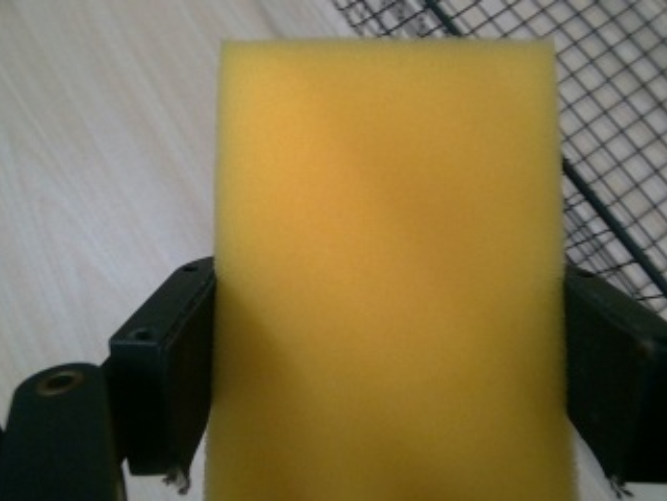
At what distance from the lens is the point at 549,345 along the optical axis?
8.4 centimetres

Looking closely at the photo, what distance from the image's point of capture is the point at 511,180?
87mm

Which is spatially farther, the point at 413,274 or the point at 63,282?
the point at 63,282

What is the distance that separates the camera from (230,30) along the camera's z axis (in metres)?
0.254

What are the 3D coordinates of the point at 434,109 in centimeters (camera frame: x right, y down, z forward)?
(2.0, -2.7, 8.8)

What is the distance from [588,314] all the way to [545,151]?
3.2 cm

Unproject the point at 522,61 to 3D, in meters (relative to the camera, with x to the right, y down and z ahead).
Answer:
(0.037, -0.037, 0.088)

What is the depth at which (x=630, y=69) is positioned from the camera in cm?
23.6

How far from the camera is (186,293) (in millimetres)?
79

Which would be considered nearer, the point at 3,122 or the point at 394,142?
the point at 394,142

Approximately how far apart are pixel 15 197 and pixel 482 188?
0.252 m

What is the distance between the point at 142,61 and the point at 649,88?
0.897 feet

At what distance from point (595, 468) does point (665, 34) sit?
223 millimetres

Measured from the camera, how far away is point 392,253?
0.085 metres

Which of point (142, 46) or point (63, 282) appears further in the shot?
point (142, 46)

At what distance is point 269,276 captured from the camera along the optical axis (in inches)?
3.37

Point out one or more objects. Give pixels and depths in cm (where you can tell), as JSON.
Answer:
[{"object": "basket mesh", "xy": [663, 157]}, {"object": "sponge", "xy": [384, 272], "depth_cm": 8.5}]

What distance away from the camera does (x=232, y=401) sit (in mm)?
84
